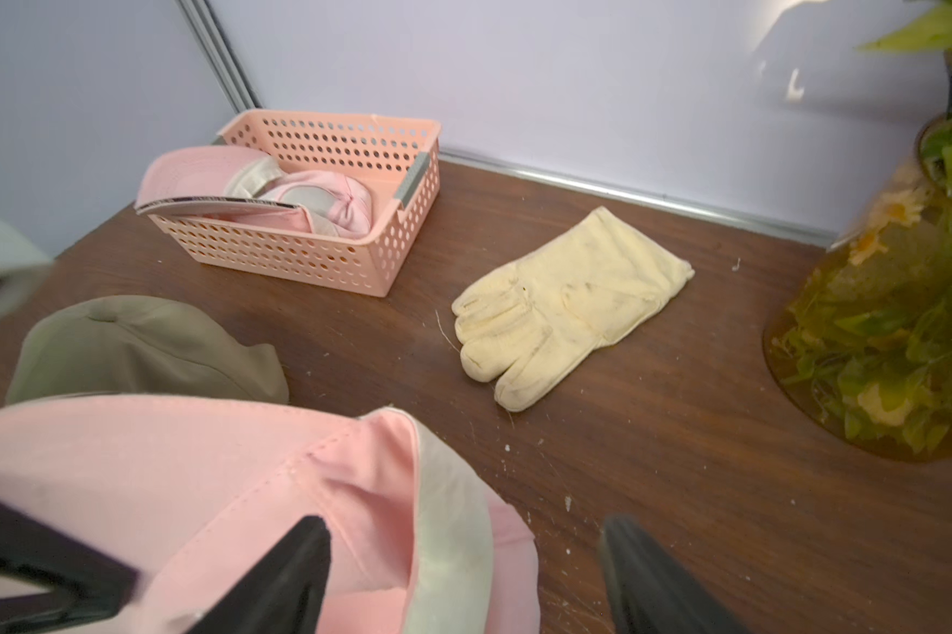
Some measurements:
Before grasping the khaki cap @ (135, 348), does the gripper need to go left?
Yes
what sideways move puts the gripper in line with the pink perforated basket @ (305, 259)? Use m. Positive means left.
0.152
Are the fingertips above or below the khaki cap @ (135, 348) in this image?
Below
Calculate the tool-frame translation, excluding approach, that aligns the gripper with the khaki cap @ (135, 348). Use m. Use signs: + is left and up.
[0.228, -0.043]
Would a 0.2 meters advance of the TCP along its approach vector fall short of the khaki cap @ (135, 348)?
No
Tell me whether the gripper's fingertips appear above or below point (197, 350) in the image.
Below
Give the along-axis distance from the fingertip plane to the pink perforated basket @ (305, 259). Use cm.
30.6
